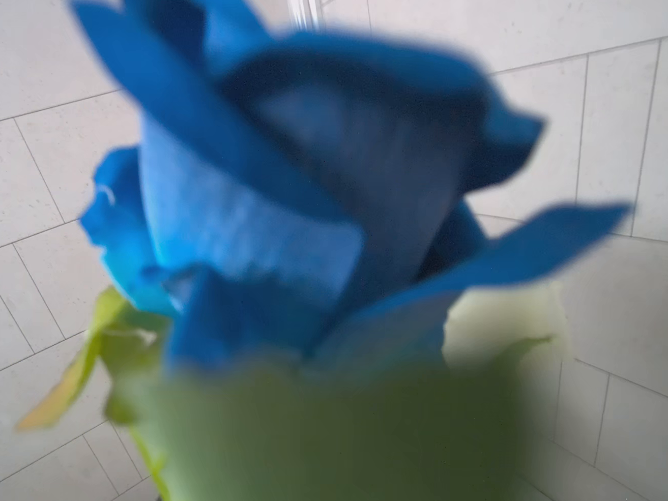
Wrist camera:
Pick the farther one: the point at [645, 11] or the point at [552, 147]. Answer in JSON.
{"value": "point at [552, 147]"}
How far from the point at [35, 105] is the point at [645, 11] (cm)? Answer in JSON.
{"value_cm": 53.2}
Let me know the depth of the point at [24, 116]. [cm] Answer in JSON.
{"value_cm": 33.0}
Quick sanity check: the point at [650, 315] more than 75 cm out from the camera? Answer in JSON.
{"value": false}
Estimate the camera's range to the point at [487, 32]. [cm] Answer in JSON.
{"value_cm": 32.7}
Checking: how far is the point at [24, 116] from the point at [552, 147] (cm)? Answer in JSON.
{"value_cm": 53.0}
